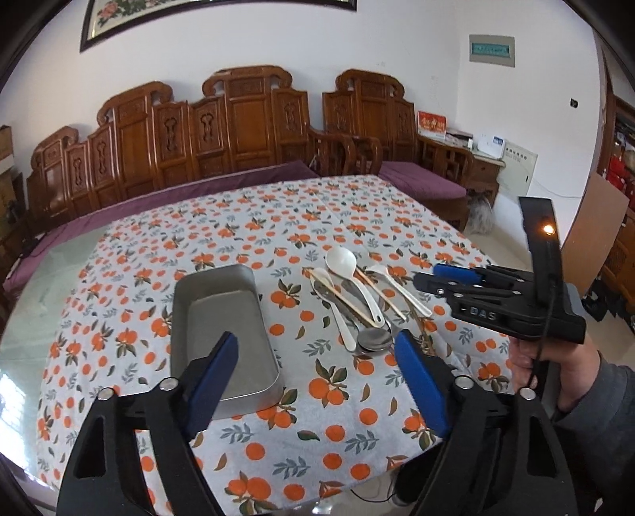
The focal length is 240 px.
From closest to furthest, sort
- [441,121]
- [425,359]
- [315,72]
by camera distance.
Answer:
[425,359]
[315,72]
[441,121]

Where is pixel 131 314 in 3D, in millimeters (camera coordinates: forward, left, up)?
(333, 327, -79)

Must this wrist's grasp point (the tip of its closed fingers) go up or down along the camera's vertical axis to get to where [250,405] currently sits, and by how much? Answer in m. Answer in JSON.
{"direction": "down", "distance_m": 0.107}

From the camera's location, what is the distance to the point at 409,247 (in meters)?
0.503

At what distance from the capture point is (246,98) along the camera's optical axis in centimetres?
110.1

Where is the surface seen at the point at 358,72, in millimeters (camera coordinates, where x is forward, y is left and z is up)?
(1179, -264, 1276)

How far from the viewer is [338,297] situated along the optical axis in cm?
38.3

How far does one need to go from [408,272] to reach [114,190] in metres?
1.574

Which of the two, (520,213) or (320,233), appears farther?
(520,213)

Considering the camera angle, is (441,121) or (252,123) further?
(441,121)

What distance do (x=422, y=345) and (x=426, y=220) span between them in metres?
0.407

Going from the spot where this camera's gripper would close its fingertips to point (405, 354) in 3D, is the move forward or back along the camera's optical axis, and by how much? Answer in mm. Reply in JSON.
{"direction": "back", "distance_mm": 26}

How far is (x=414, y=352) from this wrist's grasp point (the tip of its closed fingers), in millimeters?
54

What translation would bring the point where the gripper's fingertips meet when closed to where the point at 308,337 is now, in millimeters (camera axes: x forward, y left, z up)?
(196, 12, -57)

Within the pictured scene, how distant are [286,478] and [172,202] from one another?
115.9cm

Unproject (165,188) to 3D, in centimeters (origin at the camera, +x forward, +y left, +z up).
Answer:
(114.5, 86.7, 46.7)

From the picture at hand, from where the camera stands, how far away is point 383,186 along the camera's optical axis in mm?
797

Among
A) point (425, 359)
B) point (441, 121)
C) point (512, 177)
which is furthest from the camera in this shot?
point (441, 121)

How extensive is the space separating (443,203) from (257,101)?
3.869 feet

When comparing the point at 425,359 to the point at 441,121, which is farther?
the point at 441,121

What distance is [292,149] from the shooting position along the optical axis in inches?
51.82

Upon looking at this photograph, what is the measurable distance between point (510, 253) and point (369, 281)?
5.645 feet

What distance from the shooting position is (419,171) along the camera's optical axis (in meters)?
1.319

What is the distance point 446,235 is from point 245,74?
1341mm

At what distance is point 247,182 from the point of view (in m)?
1.110

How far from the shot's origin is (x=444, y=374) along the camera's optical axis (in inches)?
3.23

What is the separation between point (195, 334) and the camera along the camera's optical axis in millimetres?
315
